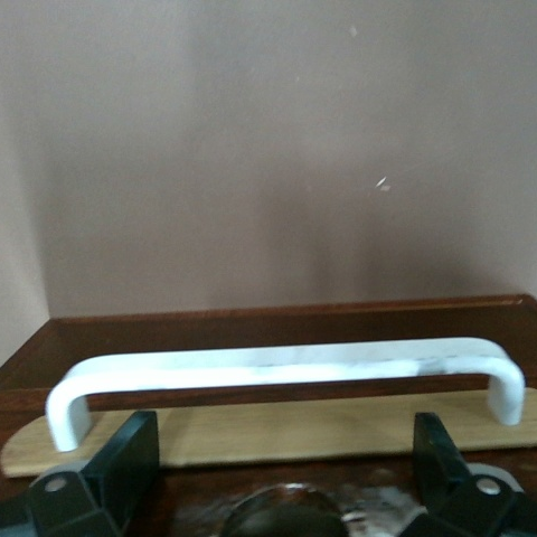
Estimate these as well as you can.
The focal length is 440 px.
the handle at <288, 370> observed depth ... 14 cm.
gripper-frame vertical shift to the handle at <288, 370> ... 3 cm up.
